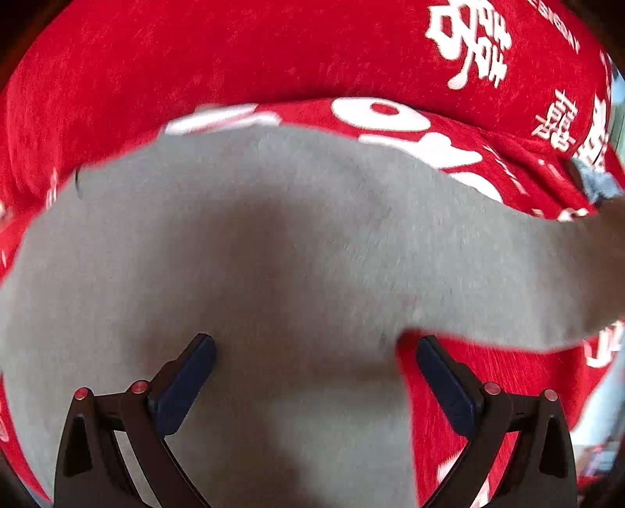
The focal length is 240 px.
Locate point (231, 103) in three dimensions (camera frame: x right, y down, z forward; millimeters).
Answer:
(-89, -176, 207)

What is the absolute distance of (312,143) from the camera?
0.165 m

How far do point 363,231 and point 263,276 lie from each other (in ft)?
0.201

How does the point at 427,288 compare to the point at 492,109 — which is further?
the point at 492,109

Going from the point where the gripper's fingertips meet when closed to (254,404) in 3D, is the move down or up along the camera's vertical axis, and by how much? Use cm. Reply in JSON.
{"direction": "down", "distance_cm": 2.7}

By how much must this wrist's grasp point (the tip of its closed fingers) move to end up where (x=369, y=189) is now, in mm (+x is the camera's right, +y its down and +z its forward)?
(36, -85, 20)

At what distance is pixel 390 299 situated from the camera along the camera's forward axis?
4.69 inches

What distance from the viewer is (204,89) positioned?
0.585ft

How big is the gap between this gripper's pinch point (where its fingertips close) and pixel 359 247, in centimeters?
5.2

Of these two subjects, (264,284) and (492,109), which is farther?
(492,109)

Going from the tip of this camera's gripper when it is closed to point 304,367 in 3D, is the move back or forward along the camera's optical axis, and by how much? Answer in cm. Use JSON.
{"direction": "back", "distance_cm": 2.7}

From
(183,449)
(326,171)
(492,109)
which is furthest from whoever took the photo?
(492,109)

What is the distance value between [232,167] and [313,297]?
0.108m

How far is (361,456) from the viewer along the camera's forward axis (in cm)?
8.5

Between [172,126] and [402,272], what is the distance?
0.254 metres

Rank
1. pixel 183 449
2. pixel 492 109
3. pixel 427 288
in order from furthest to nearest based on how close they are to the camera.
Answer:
1. pixel 492 109
2. pixel 427 288
3. pixel 183 449

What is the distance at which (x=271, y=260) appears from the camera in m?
0.127

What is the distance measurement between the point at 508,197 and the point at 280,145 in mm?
225

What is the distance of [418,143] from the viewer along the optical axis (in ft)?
0.641

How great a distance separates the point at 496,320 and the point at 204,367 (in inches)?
6.42

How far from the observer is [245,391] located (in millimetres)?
96

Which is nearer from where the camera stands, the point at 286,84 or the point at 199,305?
the point at 199,305

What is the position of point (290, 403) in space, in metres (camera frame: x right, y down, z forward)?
(-0.011, 0.061, 0.095)

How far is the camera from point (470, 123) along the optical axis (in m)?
0.277

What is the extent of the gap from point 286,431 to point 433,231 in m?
0.141

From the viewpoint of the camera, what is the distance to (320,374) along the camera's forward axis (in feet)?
0.335

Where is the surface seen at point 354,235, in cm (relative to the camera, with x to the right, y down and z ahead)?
(2.3, -1.7, 13.5)
